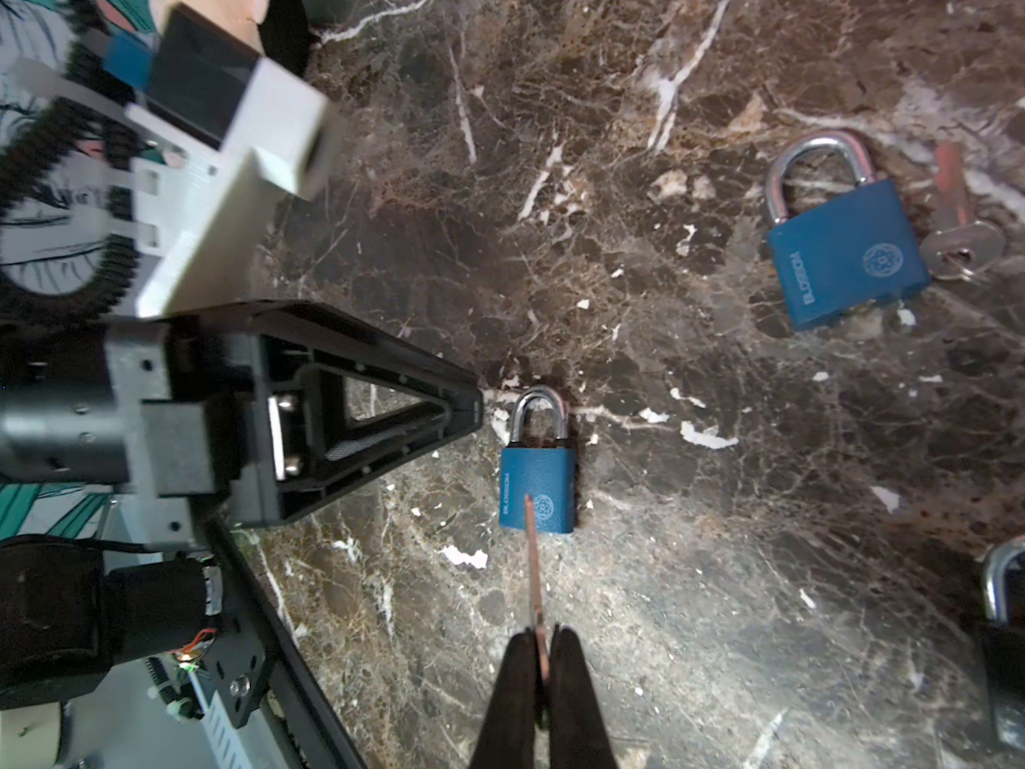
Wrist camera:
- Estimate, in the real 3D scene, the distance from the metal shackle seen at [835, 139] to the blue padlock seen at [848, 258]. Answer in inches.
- I'd say 1.7 inches.
